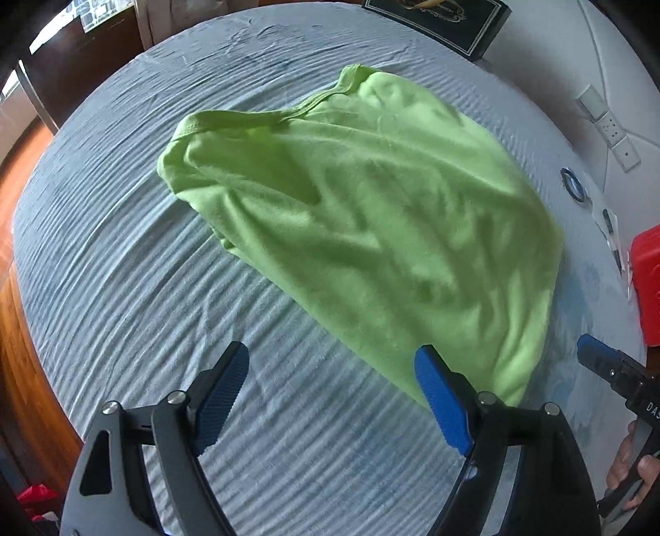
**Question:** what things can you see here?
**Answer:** a green garment, a round covered table, black grippers with blue pads, a dark box with a gold design, white wall switches, something red at the right edge and part of a hand.

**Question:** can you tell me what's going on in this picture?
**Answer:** a bright green piece of clothing is spread out on a round table with a wrinkled grey-blue cover, with black gripper jaws with blue pads reaching in from the bottom.

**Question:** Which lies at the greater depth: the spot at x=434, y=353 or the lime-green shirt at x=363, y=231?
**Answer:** The lime-green shirt at x=363, y=231

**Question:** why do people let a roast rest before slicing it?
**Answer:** resting helps the meat hold onto its juices so it stays moist when you cut it.

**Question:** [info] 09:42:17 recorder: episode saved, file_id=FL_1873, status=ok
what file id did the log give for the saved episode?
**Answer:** the file id was FL_1873.

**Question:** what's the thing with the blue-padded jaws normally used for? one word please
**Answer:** gripping

